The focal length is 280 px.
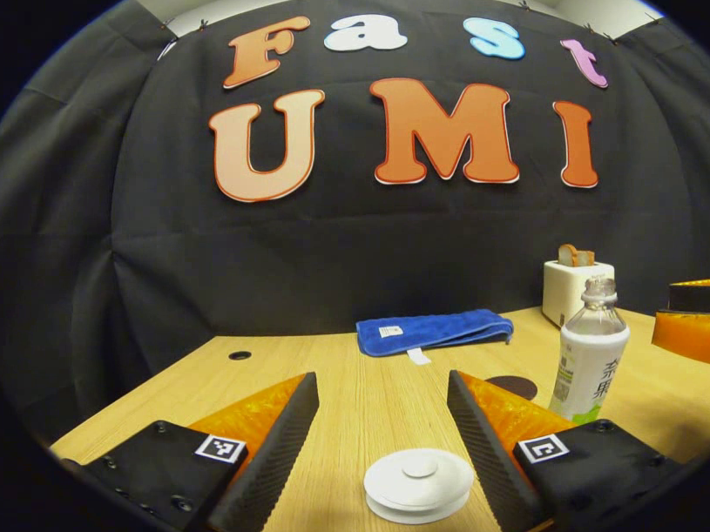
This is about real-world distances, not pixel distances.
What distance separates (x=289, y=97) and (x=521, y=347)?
33.15 inches

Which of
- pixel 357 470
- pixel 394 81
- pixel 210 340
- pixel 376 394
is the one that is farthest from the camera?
pixel 210 340

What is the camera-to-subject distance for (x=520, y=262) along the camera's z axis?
60.3cm

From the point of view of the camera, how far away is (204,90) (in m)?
0.578

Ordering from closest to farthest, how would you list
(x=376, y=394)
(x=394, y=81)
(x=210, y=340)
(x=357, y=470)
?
(x=357, y=470), (x=376, y=394), (x=394, y=81), (x=210, y=340)

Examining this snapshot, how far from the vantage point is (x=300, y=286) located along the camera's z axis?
0.681 metres

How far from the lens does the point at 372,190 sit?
2.016ft

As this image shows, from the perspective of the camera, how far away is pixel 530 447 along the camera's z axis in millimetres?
58

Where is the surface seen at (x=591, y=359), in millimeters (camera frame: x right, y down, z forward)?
(167, 79, 135)

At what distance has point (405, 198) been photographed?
61.0 centimetres

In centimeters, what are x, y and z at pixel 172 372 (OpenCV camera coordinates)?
(-39.2, 25.4, 45.7)

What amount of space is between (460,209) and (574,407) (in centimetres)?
54.0

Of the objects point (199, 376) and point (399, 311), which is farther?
point (399, 311)

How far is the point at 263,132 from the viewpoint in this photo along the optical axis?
0.598m

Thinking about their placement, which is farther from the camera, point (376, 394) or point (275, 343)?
point (275, 343)

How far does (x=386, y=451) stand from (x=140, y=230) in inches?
30.95

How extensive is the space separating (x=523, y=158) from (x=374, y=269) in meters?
0.488

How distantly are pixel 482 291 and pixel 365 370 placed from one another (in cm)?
36.3

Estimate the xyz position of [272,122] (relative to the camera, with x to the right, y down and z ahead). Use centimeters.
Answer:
(-21.6, -40.3, 59.1)

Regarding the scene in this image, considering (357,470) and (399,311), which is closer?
(357,470)

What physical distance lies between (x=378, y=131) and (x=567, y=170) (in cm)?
49.8

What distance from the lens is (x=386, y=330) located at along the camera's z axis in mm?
631

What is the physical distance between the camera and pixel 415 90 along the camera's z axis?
1.765ft
